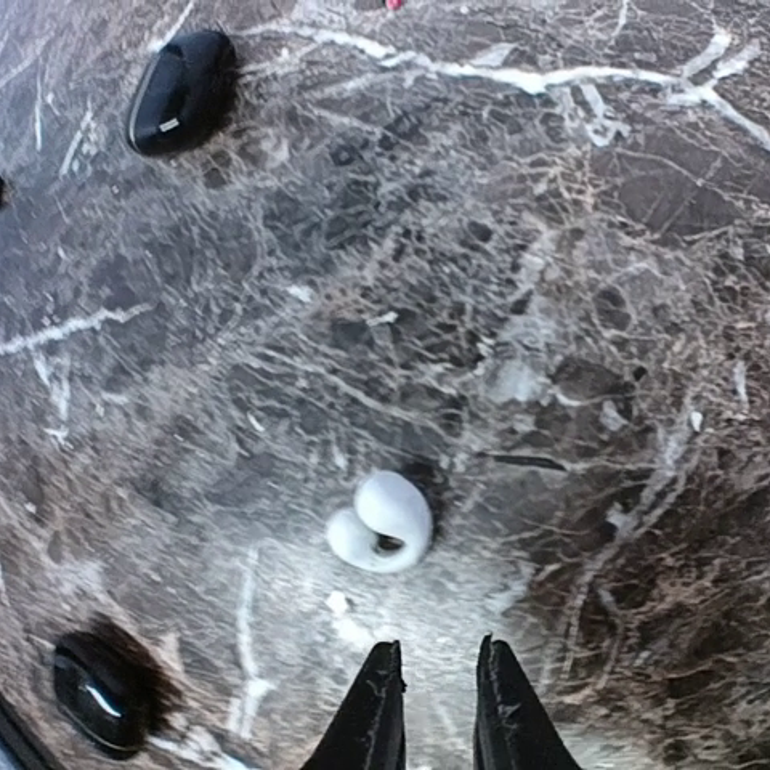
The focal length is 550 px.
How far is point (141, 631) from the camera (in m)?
0.170
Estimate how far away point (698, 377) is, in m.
0.113
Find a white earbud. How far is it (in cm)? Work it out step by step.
Position in the image: (390, 506)
Edge pixels: (355, 503), (419, 558)
Apparent span = √((419 - 355)² + (558 - 503)²) = 84 px
Real span ≈ 2.0 cm
Distance from the camera = focal length × real span / apparent span = 550 × 2.0 / 84 = 13.1 cm
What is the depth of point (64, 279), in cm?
21.0
